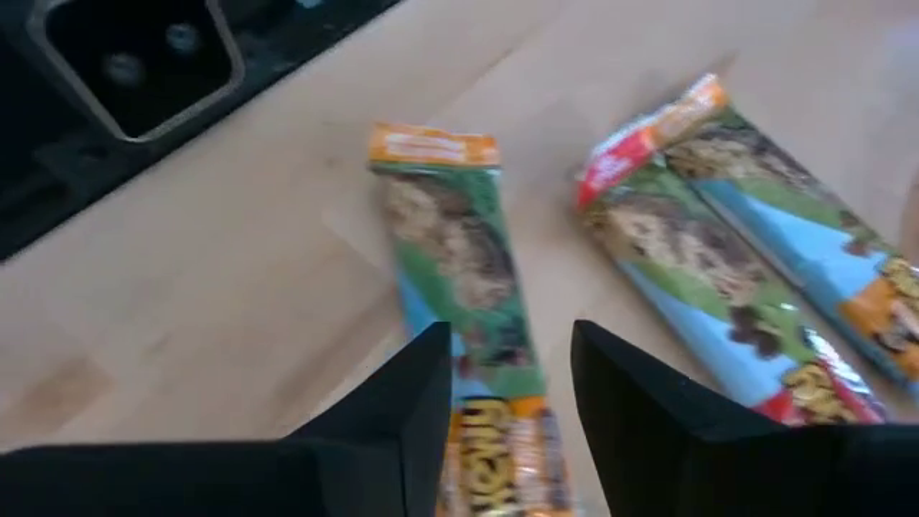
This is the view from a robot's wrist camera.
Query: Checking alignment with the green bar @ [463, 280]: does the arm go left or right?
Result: Left
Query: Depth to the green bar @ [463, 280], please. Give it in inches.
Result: About 5.1in
